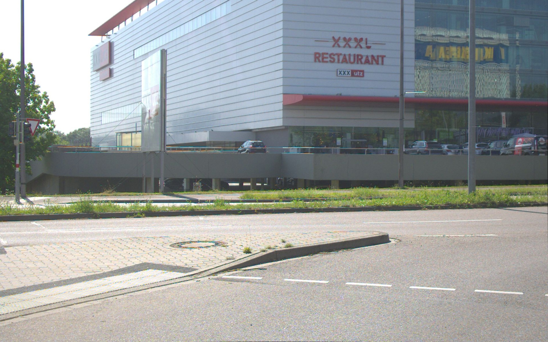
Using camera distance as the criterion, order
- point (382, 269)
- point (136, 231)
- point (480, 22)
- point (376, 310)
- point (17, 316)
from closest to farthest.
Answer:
point (17, 316), point (376, 310), point (382, 269), point (136, 231), point (480, 22)

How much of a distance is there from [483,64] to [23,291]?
17.4 metres

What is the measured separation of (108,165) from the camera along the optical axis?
50691 millimetres

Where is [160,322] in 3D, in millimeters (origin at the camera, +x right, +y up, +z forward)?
(-958, -1324, 8393)

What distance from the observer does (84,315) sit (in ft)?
28.5

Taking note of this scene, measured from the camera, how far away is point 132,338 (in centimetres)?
773

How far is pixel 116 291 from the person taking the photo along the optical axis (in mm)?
10084

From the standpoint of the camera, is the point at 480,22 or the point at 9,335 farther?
the point at 480,22

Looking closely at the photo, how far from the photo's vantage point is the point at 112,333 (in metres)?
7.89

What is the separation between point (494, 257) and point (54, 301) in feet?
20.4

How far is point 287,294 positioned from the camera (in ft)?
32.8

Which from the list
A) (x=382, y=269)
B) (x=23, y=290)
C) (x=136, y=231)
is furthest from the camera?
(x=136, y=231)

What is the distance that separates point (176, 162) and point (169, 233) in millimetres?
33859

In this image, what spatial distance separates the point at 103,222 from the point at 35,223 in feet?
4.32

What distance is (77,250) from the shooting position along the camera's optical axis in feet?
42.5

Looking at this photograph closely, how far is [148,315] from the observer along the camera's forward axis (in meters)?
8.73

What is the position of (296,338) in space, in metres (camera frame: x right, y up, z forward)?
(0.19, -1.36, 7.80)

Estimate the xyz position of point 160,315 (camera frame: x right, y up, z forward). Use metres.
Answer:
(-1.00, -1.31, 8.71)

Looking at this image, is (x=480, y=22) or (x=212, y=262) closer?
(x=212, y=262)

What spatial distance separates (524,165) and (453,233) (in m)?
36.6

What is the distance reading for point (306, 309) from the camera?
911 centimetres

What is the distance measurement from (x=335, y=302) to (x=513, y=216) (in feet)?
39.9

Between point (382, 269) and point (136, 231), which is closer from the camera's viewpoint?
point (382, 269)
